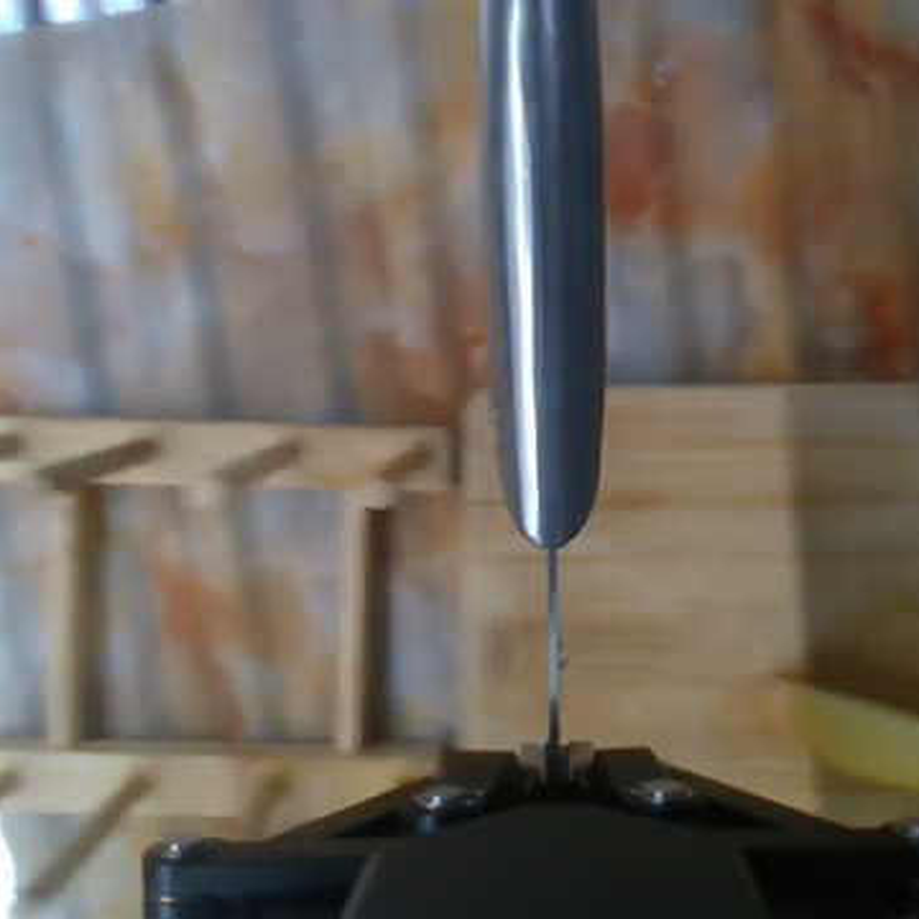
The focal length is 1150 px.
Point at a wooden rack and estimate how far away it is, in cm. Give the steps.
Pixel: (72, 774)
Edges: (146, 422), (146, 813)
Size in pixels = 813 - 422 = 391 px
Real size: about 12.7 cm
Depth = focal length * real size / size in pixels = 1150 * 12.7 / 391 = 37.4 cm
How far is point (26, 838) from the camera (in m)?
0.375
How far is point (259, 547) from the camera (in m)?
0.374
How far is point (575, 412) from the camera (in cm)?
15.5
